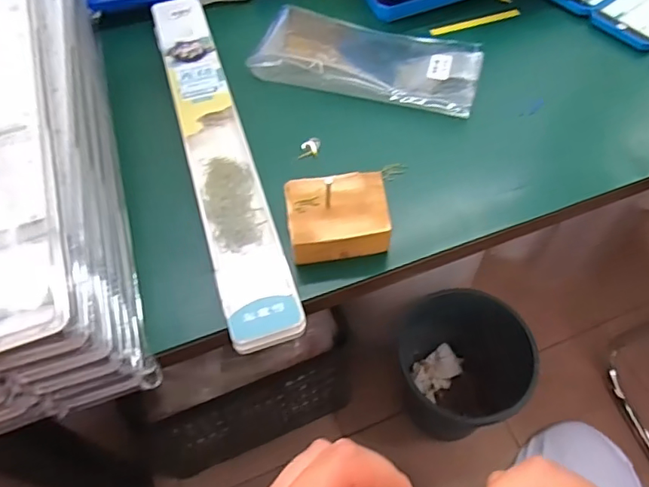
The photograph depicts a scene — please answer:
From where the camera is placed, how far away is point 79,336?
12.39 inches

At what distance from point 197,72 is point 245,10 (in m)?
0.148

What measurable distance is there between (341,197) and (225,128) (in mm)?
160

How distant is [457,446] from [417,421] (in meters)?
0.091

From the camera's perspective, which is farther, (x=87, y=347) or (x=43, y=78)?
(x=43, y=78)

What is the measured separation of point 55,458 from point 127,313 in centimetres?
48.5

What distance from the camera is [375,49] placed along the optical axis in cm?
61.5

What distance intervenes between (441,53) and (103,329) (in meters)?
0.451

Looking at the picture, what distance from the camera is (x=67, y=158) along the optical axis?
39.2cm

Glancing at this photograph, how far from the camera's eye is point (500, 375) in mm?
1030

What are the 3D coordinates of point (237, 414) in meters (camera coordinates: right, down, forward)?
(-0.142, 0.281, 0.889)

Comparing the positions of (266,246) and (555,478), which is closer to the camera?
(555,478)

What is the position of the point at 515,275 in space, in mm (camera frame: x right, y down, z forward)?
(448, 75, 1193)

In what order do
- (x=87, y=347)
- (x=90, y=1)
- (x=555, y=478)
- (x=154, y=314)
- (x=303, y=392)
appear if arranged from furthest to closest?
(x=303, y=392) > (x=90, y=1) > (x=154, y=314) > (x=87, y=347) > (x=555, y=478)

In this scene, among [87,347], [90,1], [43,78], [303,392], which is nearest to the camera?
[87,347]

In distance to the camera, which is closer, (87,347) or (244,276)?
(87,347)

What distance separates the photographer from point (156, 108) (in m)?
0.624

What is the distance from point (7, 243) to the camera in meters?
0.337

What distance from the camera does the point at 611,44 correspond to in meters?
0.609

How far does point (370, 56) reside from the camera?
1.972ft

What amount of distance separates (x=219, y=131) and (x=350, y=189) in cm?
16.1

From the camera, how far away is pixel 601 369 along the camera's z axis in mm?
1037

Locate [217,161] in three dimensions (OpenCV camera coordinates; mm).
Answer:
(-102, -79, 506)
